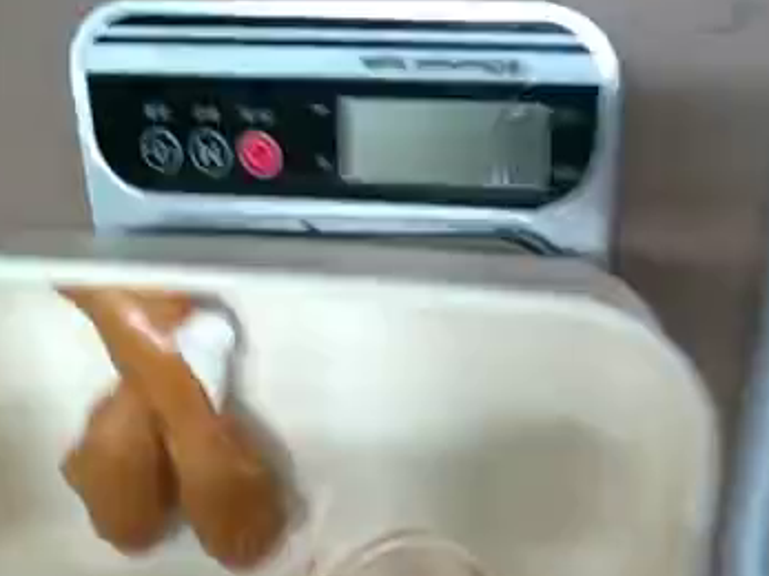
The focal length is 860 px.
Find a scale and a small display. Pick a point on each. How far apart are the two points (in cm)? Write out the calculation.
Scale: pixel (355, 118), depth ≈ 22.7 cm
Small display: pixel (395, 140), depth ≈ 22.7 cm
Difference in the image plane ≈ 1.2 cm
Depth difference = 22.7 − 22.7 = 0.0 cm
Distance = √(difference in the image plane² + depth difference²) = √(1.2² + 0.0²) = 1.2 cm
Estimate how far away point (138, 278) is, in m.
0.174
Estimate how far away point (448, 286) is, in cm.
16.8
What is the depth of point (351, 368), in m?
0.237
